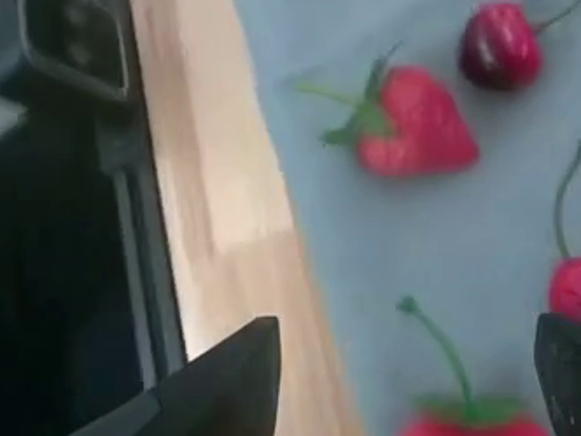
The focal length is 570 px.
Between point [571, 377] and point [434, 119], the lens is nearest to point [571, 377].
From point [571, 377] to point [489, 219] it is 8 cm.
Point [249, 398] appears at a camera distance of 8 cm.
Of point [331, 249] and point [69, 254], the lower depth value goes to point [331, 249].
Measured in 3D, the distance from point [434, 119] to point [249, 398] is 10 cm.
